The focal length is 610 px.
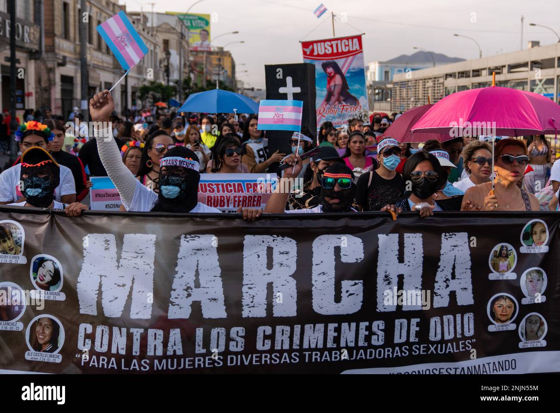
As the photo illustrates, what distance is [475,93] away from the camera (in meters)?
5.01

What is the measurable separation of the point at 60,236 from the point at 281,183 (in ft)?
5.29

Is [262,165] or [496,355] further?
[262,165]

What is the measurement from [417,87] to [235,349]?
5686 cm

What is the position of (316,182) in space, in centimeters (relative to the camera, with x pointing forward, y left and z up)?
(585, -35, 23)

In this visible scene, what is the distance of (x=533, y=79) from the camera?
36.9 m

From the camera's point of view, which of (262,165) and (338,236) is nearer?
(338,236)

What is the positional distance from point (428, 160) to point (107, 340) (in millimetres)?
2653

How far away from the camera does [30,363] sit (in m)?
3.83

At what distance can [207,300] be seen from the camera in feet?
12.7

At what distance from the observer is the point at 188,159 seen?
431cm

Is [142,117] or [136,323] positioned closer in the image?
[136,323]

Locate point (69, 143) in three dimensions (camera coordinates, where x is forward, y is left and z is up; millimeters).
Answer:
(12109, 4173, 1245)

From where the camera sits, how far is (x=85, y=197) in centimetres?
664

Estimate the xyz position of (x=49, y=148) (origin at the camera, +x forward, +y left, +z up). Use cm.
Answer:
(633, 239, 60)

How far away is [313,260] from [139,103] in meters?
56.2

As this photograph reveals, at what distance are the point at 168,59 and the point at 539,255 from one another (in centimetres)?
4478

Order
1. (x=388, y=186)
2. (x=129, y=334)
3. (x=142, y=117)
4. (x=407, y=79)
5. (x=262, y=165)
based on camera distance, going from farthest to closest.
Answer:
1. (x=407, y=79)
2. (x=142, y=117)
3. (x=262, y=165)
4. (x=388, y=186)
5. (x=129, y=334)

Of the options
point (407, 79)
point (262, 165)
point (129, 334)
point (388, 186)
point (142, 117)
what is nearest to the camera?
point (129, 334)

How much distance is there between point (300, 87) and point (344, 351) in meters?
3.57

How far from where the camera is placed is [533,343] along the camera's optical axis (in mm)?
4078

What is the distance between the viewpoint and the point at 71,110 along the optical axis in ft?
116

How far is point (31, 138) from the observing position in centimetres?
562
